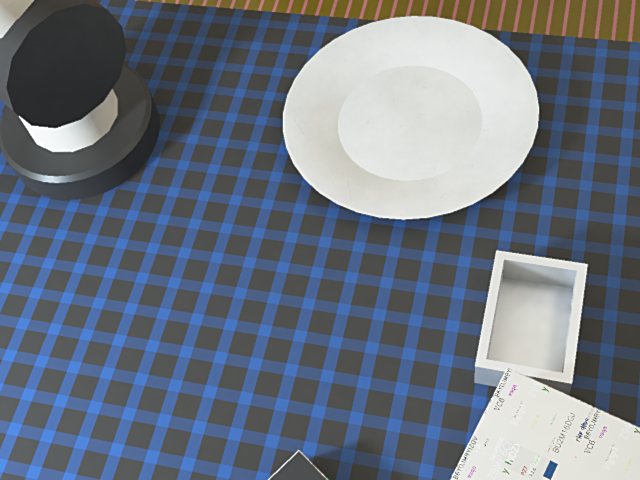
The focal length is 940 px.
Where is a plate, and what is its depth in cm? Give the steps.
Position in the image: (410, 117)
Edge pixels: (283, 117), (538, 117)
Size in the image = 538 - 283 = 255 px
True size ≈ 22.0 cm
Distance = focal length * true size / size in the image = 940 * 22.0 / 255 = 81.1 cm
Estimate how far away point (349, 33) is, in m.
0.87
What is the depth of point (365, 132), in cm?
82.9
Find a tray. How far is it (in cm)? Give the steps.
Position in the image: (531, 320)
Edge pixels: (484, 316), (578, 330)
Size in the image = sqrt((578 - 484)^2 + (330 - 316)^2) = 95 px
True size ≈ 6.8 cm
Distance = focal length * true size / size in the image = 940 * 6.8 / 95 = 67.3 cm
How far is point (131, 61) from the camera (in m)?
0.91
